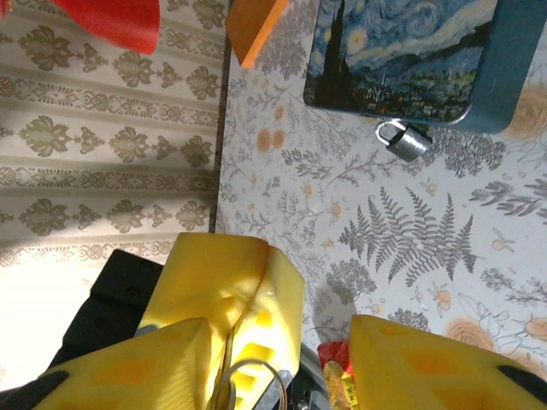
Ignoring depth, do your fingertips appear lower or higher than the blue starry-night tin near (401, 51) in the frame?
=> lower
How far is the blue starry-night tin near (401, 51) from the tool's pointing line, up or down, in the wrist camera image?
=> 7.1 cm up
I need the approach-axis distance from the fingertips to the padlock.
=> 23.2 cm
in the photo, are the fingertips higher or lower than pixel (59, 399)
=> higher
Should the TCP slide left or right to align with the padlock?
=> right
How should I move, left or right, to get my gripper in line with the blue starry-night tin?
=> right
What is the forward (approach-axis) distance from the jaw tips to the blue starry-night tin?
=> 20.9 cm
